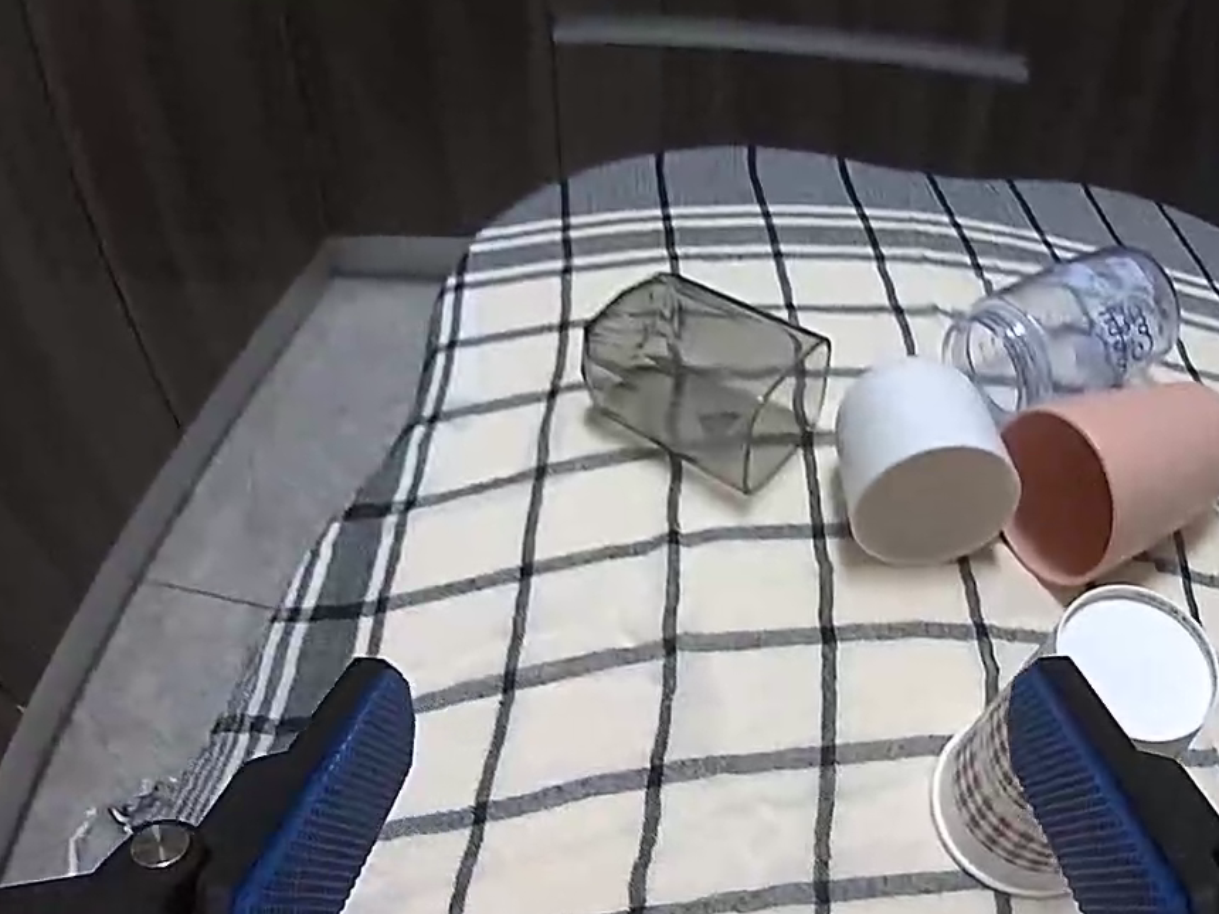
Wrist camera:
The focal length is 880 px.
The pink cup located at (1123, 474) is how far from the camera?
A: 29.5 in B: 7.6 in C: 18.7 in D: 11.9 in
D: 11.9 in
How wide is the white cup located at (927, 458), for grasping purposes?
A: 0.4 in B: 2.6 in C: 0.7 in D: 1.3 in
B: 2.6 in
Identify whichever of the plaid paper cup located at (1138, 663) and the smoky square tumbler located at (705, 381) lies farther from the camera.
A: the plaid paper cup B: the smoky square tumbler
B: the smoky square tumbler
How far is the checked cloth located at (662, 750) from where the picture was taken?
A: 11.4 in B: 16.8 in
A: 11.4 in
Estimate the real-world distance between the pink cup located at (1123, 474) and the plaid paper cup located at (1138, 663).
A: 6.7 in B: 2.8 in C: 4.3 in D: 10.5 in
C: 4.3 in
